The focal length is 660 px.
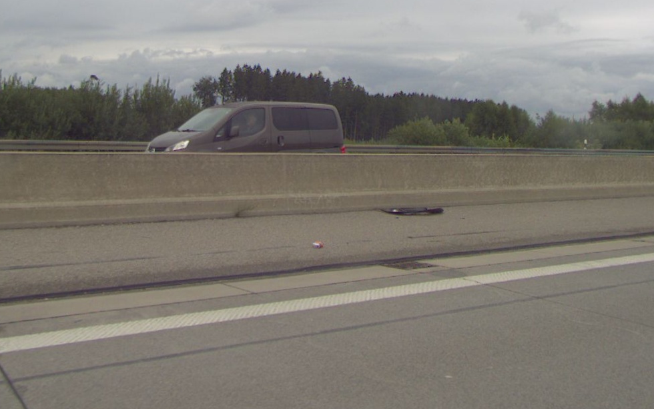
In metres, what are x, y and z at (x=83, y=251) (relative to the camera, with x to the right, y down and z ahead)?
(-2.63, 0.51, 6.88)

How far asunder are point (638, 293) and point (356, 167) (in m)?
4.96

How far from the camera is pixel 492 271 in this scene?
25.0ft

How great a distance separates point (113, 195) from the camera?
27.5 ft

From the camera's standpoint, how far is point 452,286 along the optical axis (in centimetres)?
688

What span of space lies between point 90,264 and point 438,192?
7152mm

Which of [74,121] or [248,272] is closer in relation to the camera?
[248,272]

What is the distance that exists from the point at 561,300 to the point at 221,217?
449 cm

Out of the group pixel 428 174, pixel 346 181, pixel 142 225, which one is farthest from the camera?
pixel 428 174

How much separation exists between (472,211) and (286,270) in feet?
17.1

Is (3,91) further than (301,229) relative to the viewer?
Yes

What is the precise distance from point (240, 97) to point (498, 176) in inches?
1850

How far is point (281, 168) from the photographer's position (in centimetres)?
1010

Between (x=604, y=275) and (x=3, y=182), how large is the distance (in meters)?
6.93

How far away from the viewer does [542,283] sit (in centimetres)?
715

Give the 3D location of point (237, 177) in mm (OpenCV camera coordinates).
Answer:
(-1323, -371, 9609)

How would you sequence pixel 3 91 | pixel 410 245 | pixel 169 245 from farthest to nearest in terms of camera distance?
pixel 3 91
pixel 410 245
pixel 169 245

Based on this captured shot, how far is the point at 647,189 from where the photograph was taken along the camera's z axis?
644 inches

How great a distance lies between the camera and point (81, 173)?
812 centimetres

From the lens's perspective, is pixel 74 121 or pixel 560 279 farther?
pixel 74 121

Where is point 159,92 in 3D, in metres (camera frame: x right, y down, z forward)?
(-13.78, -8.82, 52.39)

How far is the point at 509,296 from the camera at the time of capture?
6.55 metres

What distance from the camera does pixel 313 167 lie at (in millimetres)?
10474
